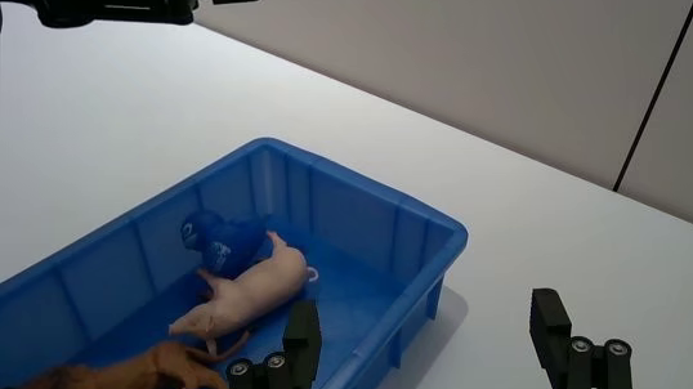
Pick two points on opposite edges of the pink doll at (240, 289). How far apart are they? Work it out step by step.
Physical size ≈ 8.9 cm
Opposite edges: (180, 335), (294, 248)
Size in the image = √((294 - 180)² + (335 - 248)²) = 143 px
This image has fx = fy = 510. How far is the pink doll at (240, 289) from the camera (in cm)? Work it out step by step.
Depth = focal length · physical size / size in the image = 510 · 8.9 / 143 = 31.7 cm
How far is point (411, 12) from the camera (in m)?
0.547
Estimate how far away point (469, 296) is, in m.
0.376
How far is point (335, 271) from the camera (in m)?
0.376
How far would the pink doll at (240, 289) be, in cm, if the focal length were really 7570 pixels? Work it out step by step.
Depth = focal length · physical size / size in the image = 7570 · 8.9 / 143 = 471.1 cm
